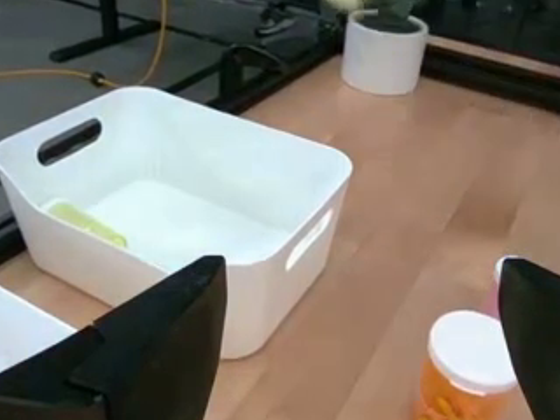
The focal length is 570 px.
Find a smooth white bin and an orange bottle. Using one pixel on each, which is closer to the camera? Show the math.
Smooth white bin: at (200, 182), depth ≈ 44.1 cm
Orange bottle: at (469, 382), depth ≈ 24.8 cm
Compare the depths: 24.8 < 44.1
Closer: orange bottle
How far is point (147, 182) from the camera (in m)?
0.454
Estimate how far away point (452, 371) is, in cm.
25.1
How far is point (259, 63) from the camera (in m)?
0.635
